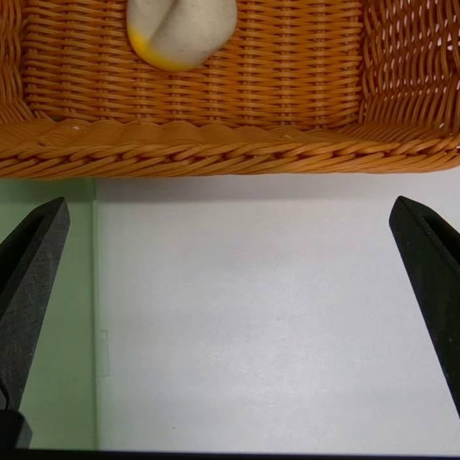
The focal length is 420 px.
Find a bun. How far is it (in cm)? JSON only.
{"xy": [182, 25], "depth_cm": 23.8}
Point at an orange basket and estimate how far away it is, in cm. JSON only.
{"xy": [188, 151], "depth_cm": 19.5}
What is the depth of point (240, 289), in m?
0.290
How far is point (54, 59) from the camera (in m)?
0.265
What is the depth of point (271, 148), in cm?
19.8
